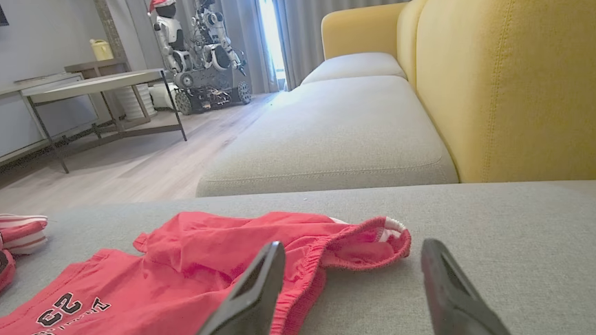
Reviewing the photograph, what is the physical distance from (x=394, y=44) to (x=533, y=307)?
275.8 cm

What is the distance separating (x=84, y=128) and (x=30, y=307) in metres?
2.789

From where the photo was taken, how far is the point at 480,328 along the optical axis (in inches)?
2.58

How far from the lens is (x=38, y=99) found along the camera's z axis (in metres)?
2.135

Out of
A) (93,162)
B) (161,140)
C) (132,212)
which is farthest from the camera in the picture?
(161,140)

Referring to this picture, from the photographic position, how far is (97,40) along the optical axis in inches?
124.94

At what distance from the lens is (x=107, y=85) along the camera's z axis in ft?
7.231

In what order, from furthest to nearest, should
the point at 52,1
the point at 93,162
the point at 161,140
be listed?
1. the point at 52,1
2. the point at 161,140
3. the point at 93,162

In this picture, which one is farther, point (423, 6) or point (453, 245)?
point (423, 6)

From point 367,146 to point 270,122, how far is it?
375 millimetres

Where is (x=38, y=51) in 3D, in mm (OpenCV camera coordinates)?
(-1906, -844, 2897)

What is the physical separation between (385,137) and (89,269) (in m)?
0.582

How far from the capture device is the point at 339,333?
0.240 meters

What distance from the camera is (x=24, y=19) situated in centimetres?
282.8

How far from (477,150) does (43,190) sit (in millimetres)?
2204

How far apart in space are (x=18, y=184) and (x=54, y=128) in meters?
0.464

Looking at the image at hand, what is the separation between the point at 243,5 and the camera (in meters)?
3.777

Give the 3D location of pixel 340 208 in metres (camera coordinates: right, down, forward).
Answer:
(0.054, 0.052, 0.430)

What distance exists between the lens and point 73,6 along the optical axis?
3.274m

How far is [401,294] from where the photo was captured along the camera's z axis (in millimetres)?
262

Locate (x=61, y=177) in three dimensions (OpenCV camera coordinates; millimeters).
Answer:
(-1371, 72, 2175)

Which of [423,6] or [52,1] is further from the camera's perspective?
[52,1]
